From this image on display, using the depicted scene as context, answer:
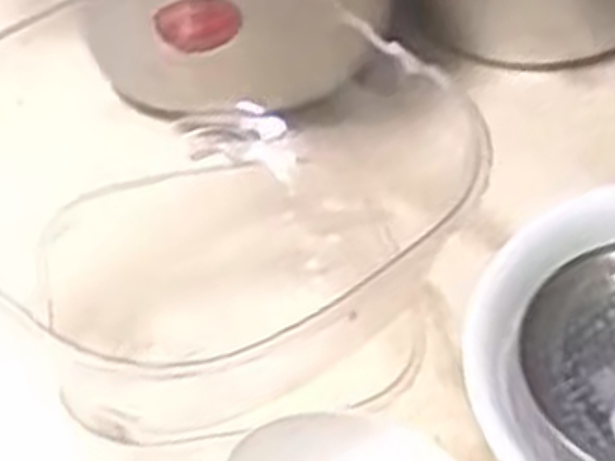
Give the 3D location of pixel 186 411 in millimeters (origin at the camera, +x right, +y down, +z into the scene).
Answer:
(-56, 84, 589)

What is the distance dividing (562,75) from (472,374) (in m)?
0.41

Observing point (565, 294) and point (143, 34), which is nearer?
point (565, 294)

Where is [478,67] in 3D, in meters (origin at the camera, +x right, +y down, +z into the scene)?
(0.119, -0.114, 0.885)

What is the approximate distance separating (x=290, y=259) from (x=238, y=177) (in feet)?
0.17

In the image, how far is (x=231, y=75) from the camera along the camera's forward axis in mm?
802

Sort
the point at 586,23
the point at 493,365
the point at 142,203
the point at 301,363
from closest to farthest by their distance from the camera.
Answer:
the point at 493,365
the point at 301,363
the point at 142,203
the point at 586,23

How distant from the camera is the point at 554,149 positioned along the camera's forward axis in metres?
0.88

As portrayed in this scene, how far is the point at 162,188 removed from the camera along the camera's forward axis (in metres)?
0.68

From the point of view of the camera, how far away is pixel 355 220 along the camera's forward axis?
655 mm

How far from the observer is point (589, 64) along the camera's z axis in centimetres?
89.8

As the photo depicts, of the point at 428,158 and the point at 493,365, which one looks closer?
the point at 493,365

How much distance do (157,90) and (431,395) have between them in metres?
0.28

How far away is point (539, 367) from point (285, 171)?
0.20 m

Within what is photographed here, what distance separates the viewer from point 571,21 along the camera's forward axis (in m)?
0.87

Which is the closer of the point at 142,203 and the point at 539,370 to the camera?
the point at 539,370

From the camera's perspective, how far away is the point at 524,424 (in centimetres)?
52.5

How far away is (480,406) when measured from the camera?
52.1cm

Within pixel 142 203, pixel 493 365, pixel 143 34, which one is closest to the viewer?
pixel 493 365

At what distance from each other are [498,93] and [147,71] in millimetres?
246

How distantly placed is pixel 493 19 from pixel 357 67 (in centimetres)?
11.4

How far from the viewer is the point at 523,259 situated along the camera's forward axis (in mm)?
555

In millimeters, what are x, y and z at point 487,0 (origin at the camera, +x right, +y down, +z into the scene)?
(120, -153, 841)
